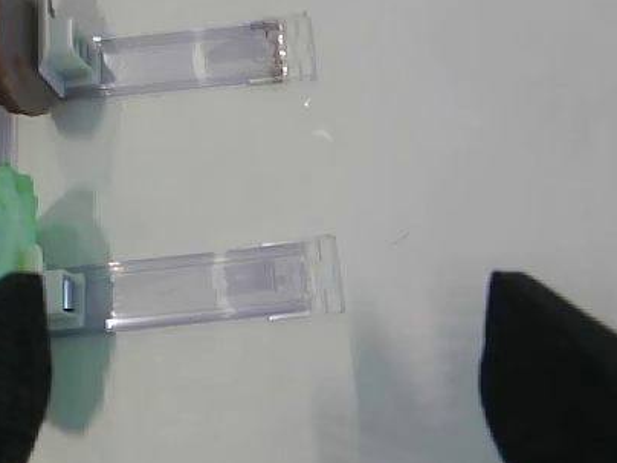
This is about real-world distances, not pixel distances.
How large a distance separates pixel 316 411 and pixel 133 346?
94 millimetres

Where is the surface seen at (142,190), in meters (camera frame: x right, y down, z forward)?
(-0.087, -0.021, 0.386)

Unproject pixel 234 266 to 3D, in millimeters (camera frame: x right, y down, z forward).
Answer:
(-37, 18, 377)

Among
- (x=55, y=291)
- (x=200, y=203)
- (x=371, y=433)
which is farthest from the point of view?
(x=200, y=203)

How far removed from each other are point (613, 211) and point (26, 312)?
0.334 metres

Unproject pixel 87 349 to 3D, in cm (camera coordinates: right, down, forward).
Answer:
(-10.9, 5.8, 36.9)

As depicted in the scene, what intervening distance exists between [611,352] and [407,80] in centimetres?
31.7

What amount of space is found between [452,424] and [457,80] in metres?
0.173

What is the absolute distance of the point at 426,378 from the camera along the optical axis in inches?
14.35

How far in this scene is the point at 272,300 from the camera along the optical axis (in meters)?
0.373

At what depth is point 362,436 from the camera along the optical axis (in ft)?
1.177

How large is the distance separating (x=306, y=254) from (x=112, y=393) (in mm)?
116

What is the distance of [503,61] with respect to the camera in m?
0.399

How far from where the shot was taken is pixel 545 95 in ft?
1.295

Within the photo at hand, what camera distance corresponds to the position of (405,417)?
0.360 metres

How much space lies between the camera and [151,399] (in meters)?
0.363

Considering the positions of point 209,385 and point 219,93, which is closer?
point 209,385

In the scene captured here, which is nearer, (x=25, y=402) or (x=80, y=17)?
(x=25, y=402)

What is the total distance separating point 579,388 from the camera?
93 mm

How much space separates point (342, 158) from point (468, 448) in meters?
0.150

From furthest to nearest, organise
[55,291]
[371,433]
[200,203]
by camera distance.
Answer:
[200,203] → [371,433] → [55,291]

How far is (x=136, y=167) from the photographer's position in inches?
15.31

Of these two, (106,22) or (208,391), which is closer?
(208,391)
